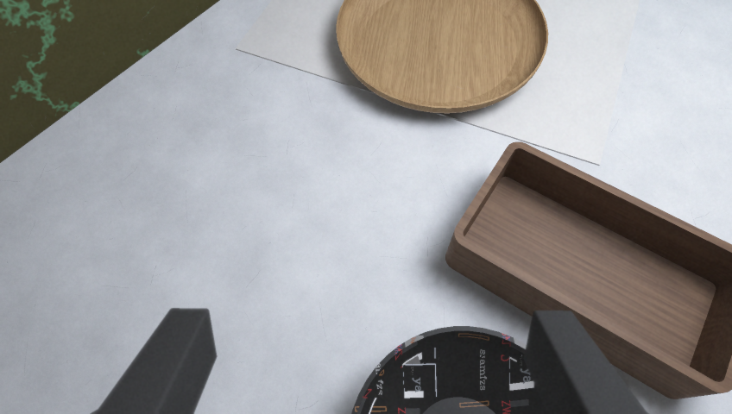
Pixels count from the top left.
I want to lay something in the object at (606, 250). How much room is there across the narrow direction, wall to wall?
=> About 9.9 centimeters.
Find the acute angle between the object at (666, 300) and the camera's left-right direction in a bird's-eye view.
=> About 34 deg.
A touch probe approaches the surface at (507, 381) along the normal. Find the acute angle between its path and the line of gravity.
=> About 43 deg.
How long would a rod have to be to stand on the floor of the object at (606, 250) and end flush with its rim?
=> About 4.7 centimeters.
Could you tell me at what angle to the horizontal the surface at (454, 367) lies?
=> About 42 deg.
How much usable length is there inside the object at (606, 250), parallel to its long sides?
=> About 19.4 centimeters.
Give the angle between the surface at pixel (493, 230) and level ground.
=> About 0 deg.
